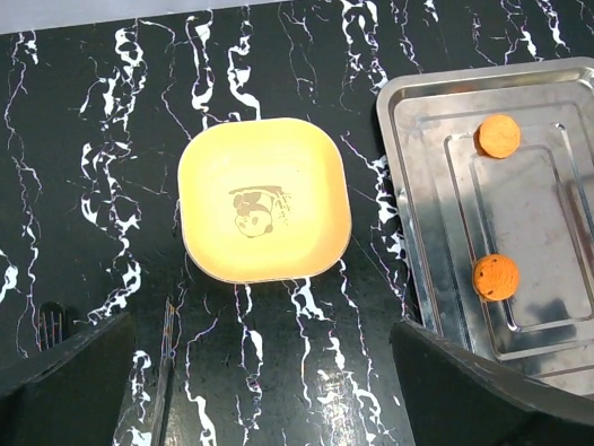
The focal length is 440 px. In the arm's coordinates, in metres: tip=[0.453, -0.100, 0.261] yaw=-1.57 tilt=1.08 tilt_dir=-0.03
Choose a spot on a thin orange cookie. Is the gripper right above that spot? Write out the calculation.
Thin orange cookie: pixel (497, 271)
Spot straight below the gripper: (248, 350)
Gap right in the image ≈ 0.229 m
Gap up in the image ≈ 0.075 m
Image right, in the arm's axes = (cos(yaw), sin(yaw)) = (cos(-1.57), sin(-1.57)) = (0.001, -1.000)
Image up, in the arm's axes = (-sin(yaw), cos(yaw)) = (1.000, 0.001)
Move = gap right × image right + gap up × image up = 0.229 × (0.001, -1.000) + 0.075 × (1.000, 0.001) = (0.075, -0.229) m
New position = tip + move = (0.453, -0.100) + (0.075, -0.229) = (0.528, -0.329) m
Length of the move = √(0.075² + (-0.229)²) = 0.241 m
Lined up (within 0.02 m)? 0.241 ≥ 0.02, so no
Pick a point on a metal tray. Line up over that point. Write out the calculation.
Metal tray: pixel (547, 207)
Spot straight below the gripper: (248, 350)
Gap right in the image ≈ 0.289 m
Gap up in the image ≈ 0.142 m
Image right, in the arm's axes = (cos(yaw), sin(yaw)) = (cos(-1.57), sin(-1.57)) = (0.001, -1.000)
Image up, in the arm's axes = (-sin(yaw), cos(yaw)) = (1.000, 0.001)
Move = gap right × image right + gap up × image up = 0.289 × (0.001, -1.000) + 0.142 × (1.000, 0.001) = (0.142, -0.289) m
New position = tip + move = (0.453, -0.100) + (0.142, -0.289) = (0.595, -0.389) m
Length of the move = √(0.142² + (-0.289)²) = 0.322 m
Lined up before the move (within 0.02 m)? 0.322 ≥ 0.02, so no
